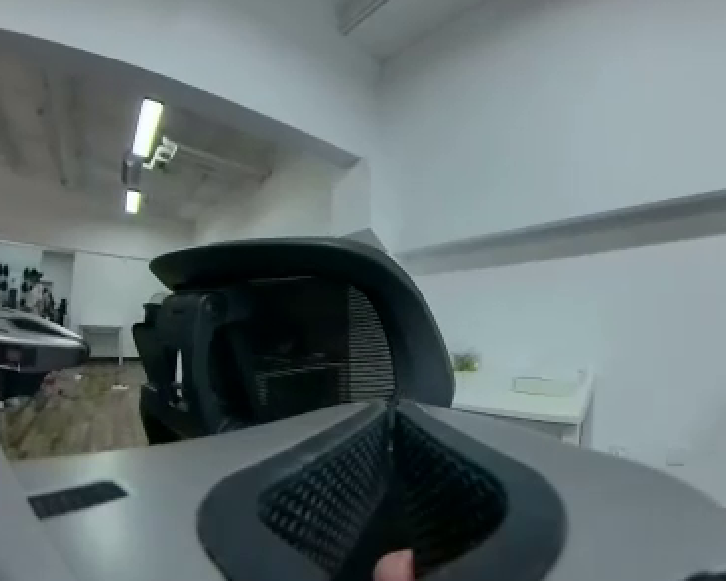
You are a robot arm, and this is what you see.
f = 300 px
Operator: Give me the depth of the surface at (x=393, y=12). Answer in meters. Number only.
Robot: 1.59
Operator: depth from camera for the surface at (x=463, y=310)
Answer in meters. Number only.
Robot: 1.71
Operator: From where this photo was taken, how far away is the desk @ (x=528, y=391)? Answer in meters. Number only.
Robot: 1.11
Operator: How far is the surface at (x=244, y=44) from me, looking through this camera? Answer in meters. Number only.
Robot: 1.32
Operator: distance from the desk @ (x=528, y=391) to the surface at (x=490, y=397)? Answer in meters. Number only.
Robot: 0.16
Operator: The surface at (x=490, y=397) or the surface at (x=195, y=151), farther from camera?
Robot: surface at (x=195, y=151)
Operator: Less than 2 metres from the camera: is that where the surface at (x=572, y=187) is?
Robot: Yes.
